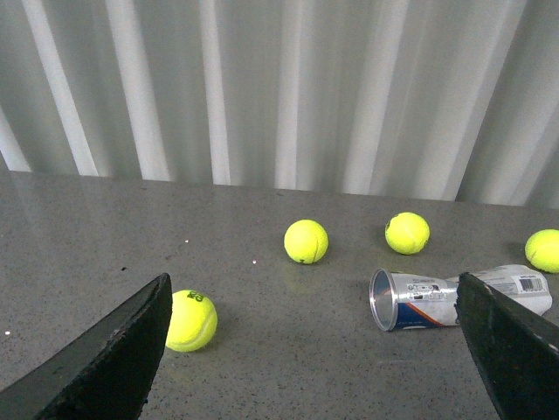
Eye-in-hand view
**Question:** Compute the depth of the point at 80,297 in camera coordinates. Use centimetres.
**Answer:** ~45.5 centimetres

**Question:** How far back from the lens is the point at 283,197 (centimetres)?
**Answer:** ~72.4 centimetres

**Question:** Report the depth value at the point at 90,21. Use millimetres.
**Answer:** ~612 millimetres

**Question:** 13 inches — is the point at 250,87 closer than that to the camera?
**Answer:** No

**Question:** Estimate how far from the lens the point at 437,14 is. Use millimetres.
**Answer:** ~570 millimetres

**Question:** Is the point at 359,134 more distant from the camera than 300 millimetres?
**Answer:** Yes

